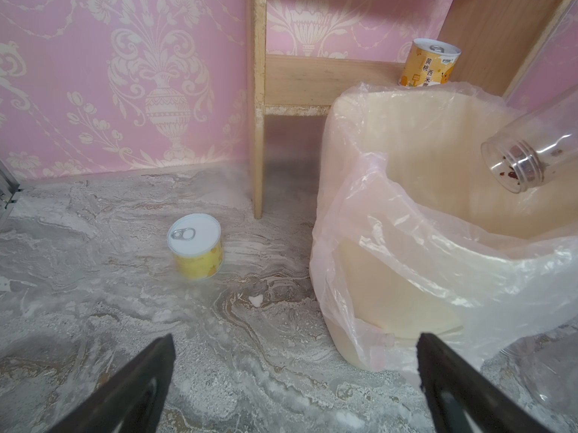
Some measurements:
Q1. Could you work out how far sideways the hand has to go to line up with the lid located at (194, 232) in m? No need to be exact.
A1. left: 0.15 m

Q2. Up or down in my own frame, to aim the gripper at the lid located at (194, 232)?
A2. down

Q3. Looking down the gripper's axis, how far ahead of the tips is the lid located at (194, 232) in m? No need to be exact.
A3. 0.25 m

